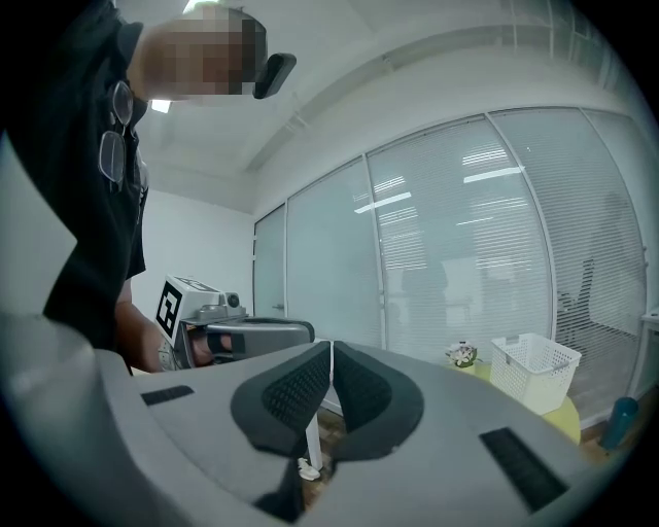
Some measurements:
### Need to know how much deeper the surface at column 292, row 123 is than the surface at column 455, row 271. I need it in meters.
0.94 m

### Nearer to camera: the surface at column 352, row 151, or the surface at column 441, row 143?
the surface at column 441, row 143

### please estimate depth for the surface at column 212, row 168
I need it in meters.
2.04 m

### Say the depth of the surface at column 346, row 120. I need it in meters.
1.42 m

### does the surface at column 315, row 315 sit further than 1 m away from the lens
yes

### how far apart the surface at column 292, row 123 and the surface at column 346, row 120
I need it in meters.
0.85 m

